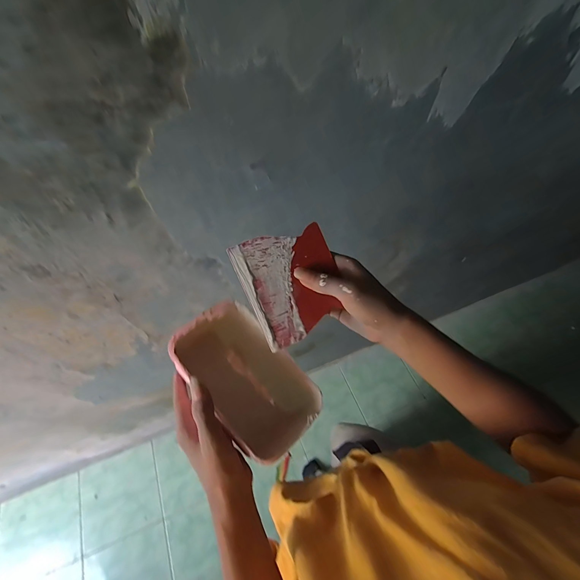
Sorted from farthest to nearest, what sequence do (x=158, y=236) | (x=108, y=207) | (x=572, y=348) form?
(x=572, y=348) → (x=158, y=236) → (x=108, y=207)

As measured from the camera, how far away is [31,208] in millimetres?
323

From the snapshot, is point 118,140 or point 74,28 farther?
point 118,140

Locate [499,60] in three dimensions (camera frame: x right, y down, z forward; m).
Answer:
(0.280, -0.305, 0.395)

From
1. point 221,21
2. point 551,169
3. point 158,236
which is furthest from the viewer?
point 551,169

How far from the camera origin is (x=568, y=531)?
0.579 feet

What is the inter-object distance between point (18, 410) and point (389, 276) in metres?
0.95

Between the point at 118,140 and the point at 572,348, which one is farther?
the point at 572,348

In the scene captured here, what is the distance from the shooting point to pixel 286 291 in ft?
1.11

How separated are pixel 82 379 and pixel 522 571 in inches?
30.98

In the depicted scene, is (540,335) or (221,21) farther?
(540,335)

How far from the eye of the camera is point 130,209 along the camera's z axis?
1.225 feet

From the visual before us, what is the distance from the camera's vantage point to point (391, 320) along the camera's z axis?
32.5cm

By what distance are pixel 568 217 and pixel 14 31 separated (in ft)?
6.45

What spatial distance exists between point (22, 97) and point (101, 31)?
87 millimetres

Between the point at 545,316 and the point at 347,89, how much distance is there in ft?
6.15

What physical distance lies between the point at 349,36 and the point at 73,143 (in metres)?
0.30

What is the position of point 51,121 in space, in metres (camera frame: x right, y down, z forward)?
(-0.216, -0.153, 0.268)

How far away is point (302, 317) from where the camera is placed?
0.34 metres

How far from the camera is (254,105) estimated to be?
0.33m

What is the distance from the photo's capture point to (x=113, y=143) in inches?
11.91

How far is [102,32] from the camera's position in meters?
0.23

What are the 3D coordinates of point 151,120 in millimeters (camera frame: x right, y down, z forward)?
(-140, -171, 300)
